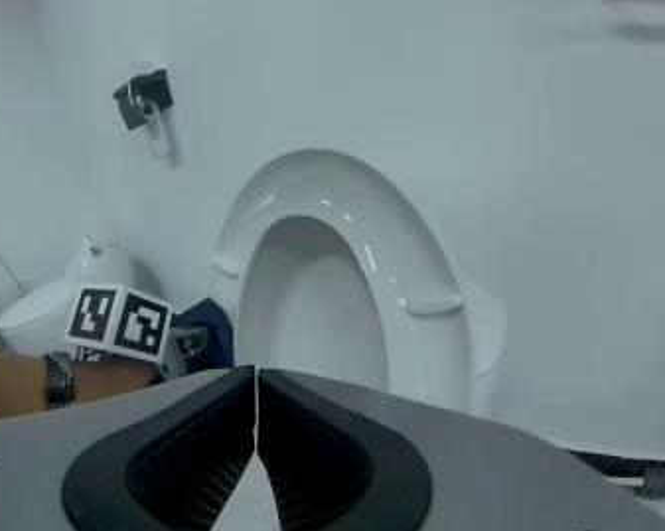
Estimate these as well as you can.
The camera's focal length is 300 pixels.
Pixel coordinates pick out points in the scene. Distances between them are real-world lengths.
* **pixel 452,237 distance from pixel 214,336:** 0.44 m
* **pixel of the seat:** 334,277
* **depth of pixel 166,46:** 0.60 m
